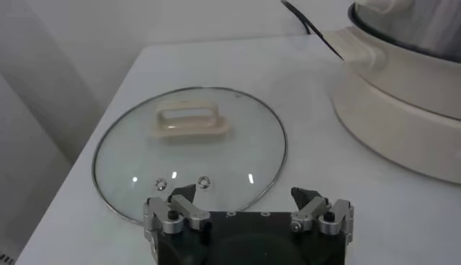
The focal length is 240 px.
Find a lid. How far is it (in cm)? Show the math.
Position in the image: (200, 136)
Edges: (93, 165), (286, 139)
Apparent span = sqrt((286 - 93)^2 + (165 - 139)^2) = 195 px
Physical span: about 26.8 cm
Depth = focal length * physical span / apparent span = 240 * 26.8 / 195 = 33.0 cm
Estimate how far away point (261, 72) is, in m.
0.49
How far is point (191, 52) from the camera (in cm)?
57.3
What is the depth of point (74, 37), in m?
0.58
